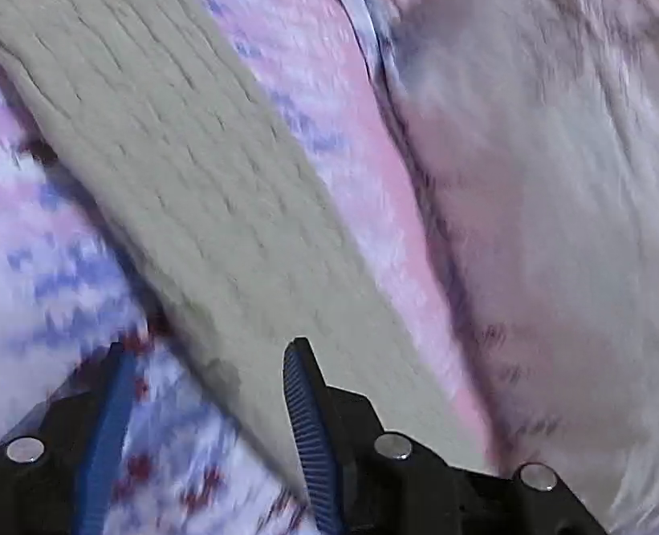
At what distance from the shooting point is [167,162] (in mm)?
133

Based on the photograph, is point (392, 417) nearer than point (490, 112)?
Yes

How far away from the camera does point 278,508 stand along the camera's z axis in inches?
5.98

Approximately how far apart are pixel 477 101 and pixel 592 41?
0.314ft

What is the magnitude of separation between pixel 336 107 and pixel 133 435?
186 mm

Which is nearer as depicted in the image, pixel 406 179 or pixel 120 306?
pixel 120 306

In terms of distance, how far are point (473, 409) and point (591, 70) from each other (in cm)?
24.4

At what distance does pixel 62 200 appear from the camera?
10.8 cm

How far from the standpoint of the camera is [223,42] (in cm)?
16.5

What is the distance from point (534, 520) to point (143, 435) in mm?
94

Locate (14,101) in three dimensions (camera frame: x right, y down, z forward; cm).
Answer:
(-7.7, -4.1, 9.9)

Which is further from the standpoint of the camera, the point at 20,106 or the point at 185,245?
the point at 185,245

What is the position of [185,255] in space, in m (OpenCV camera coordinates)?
(-0.040, -0.003, 0.133)

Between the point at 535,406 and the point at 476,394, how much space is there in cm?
5.6

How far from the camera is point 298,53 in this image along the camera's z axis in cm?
22.3

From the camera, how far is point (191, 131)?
0.472 ft

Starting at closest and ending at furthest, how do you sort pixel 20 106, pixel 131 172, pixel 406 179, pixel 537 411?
pixel 20 106 → pixel 131 172 → pixel 406 179 → pixel 537 411

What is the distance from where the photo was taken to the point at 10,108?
98mm

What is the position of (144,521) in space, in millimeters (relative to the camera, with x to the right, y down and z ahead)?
(-44, 67, 109)

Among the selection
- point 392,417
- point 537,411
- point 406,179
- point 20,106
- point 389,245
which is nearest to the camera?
point 20,106

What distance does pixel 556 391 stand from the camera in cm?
34.1

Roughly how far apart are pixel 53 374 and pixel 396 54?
11.11 inches

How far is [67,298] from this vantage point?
10.5 cm
